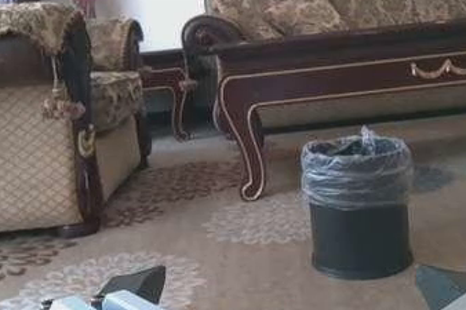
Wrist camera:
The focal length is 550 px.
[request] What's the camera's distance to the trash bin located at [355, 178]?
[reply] 109.5 cm.
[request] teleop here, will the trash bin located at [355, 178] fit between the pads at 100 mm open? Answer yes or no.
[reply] No.
